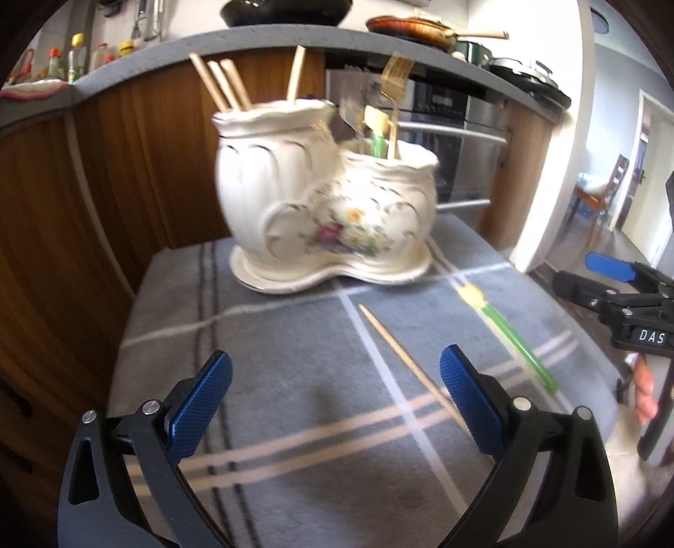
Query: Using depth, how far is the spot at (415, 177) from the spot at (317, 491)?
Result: About 205 millimeters
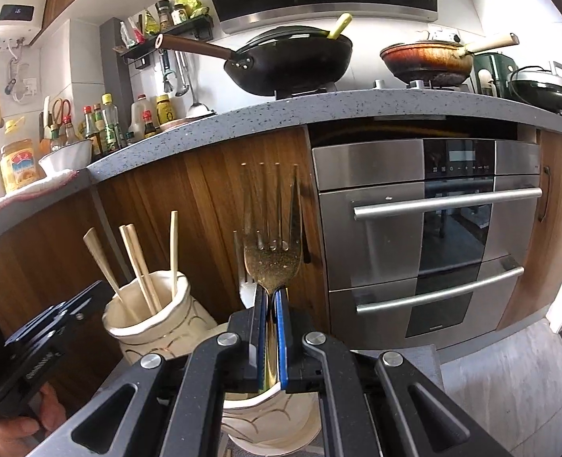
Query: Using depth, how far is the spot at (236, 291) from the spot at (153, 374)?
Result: About 465 millimeters
